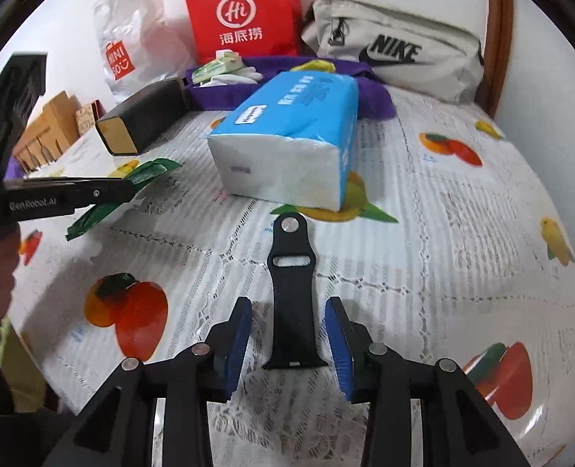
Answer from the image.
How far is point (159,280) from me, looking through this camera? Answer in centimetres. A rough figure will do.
14 centimetres.
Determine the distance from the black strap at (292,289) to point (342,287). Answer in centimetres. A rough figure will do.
3 centimetres.
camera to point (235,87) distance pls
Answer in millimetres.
266 millimetres.
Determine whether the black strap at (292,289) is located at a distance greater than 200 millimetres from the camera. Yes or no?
No.
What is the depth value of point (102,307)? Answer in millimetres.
127 millimetres.
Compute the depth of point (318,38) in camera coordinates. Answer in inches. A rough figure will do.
14 inches.
